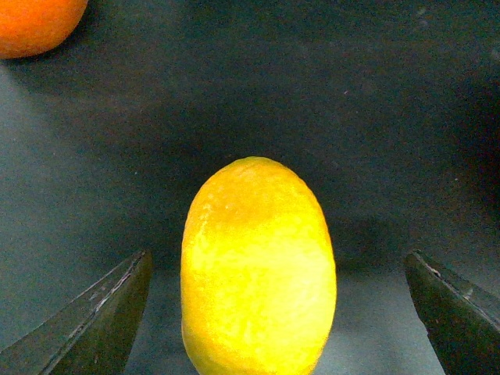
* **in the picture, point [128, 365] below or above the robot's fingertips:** below
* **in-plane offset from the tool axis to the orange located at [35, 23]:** 11.1 cm left, 6.5 cm up
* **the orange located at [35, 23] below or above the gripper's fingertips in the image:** above
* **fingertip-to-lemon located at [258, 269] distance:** 1.9 cm
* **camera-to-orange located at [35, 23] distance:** 14.8 cm
